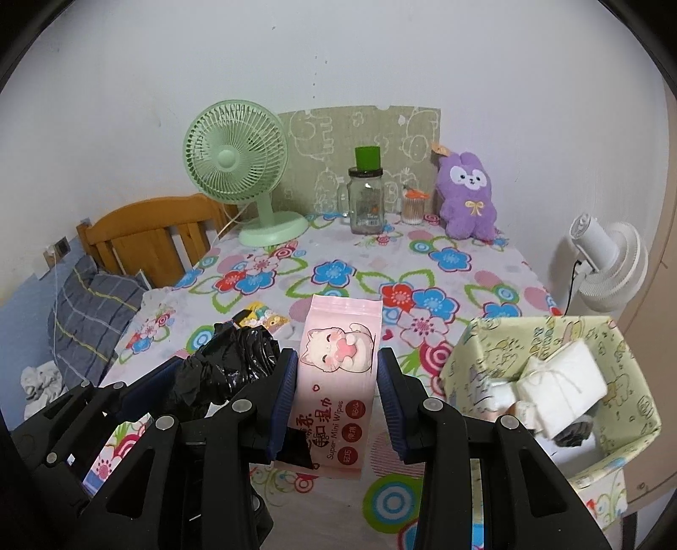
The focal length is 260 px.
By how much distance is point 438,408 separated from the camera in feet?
0.24

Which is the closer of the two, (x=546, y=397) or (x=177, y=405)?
(x=177, y=405)

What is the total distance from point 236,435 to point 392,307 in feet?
1.02

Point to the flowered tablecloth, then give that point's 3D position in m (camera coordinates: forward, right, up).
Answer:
(339, 271), at (0.440, 0.005, 0.031)

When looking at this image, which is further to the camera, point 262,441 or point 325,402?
point 325,402

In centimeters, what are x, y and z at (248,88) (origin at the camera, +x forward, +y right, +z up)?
(48.5, -22.3, 50.9)

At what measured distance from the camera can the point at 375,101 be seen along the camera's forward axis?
1.601 feet

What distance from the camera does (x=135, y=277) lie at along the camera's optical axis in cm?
81.4

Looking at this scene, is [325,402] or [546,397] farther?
[546,397]

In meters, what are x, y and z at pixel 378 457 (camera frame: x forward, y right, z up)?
(0.197, 0.038, -0.150)

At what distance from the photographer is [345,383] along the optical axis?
0.364 feet

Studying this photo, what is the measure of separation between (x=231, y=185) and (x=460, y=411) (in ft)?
1.60

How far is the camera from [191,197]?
2.128 feet

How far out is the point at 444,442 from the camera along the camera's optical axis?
0.06 metres

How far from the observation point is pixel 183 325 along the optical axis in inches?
14.08

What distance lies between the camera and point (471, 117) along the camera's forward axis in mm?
464

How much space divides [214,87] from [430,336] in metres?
0.76

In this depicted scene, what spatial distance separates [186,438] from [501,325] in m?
0.22
